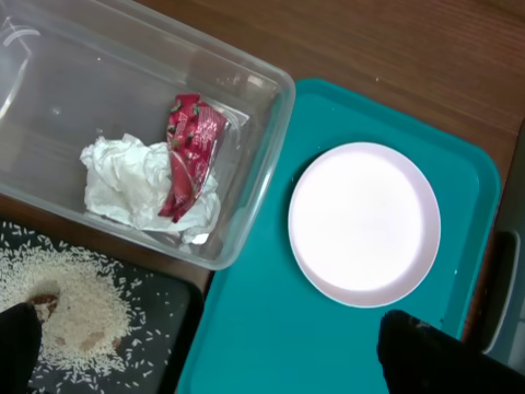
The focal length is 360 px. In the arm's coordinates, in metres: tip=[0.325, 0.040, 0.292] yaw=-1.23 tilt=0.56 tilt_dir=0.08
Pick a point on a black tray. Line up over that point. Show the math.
Black tray: at (164, 294)
Spot straight below the gripper: (168, 256)
Offset right in the picture ≈ -0.002 m
Offset up in the picture ≈ -0.046 m
Picture right, in the arm's axes = (cos(yaw), sin(yaw)) = (cos(-1.23), sin(-1.23)) = (0.334, -0.942)
Picture up, in the arm's axes = (-sin(yaw), cos(yaw)) = (0.942, 0.334)
Move = offset right * picture right + offset up * picture up = -0.002 * (0.334, -0.942) + (-0.046) * (0.942, 0.334) = (-0.044, -0.013) m
New position = tip + move = (0.325, 0.040) + (-0.044, -0.013) = (0.281, 0.027) m
Distance to move = sqrt((-0.044)^2 + (-0.013)^2) = 0.046 m
Lined up to begin with (within 0.02 m)? 0.046 >= 0.02, so no
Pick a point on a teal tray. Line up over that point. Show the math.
Teal tray: at (283, 343)
Spot straight below the gripper: (168, 256)
Offset right in the picture ≈ 0.132 m
Offset up in the picture ≈ -0.102 m
Picture right, in the arm's axes = (cos(yaw), sin(yaw)) = (cos(-1.23), sin(-1.23)) = (0.334, -0.942)
Picture up, in the arm's axes = (-sin(yaw), cos(yaw)) = (0.942, 0.334)
Move = offset right * picture right + offset up * picture up = 0.132 * (0.334, -0.942) + (-0.102) * (0.942, 0.334) = (-0.052, -0.158) m
New position = tip + move = (0.325, 0.040) + (-0.052, -0.158) = (0.273, -0.118) m
Distance to move = sqrt((-0.052)^2 + (-0.158)^2) = 0.166 m
Lined up to begin with (within 0.02 m)? 0.166 >= 0.02, so no
